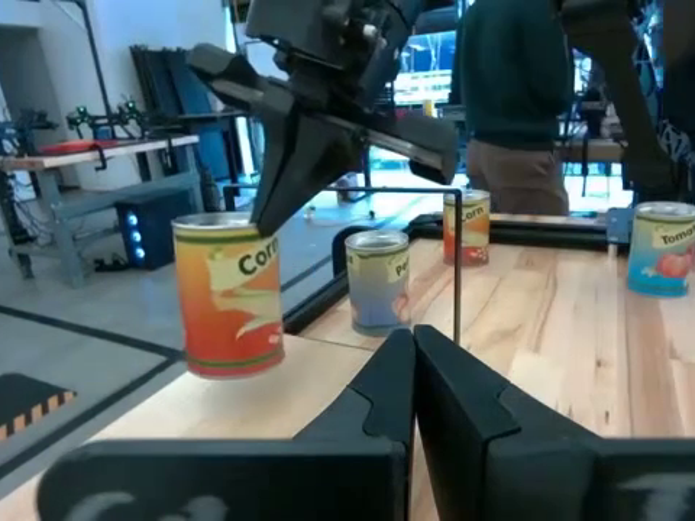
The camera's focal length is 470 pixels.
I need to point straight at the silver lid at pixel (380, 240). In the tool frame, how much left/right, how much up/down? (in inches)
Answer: 0.1 right and 3.5 down
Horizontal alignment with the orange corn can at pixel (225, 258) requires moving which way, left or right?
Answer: left
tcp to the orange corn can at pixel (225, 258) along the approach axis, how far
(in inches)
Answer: 6.9
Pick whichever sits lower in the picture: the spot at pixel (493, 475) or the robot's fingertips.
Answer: the spot at pixel (493, 475)
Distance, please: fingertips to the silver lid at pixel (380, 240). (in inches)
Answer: 15.3
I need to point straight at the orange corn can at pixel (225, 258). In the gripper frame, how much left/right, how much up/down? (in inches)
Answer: 3.8 left and 1.5 down
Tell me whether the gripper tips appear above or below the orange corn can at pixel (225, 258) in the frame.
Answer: below
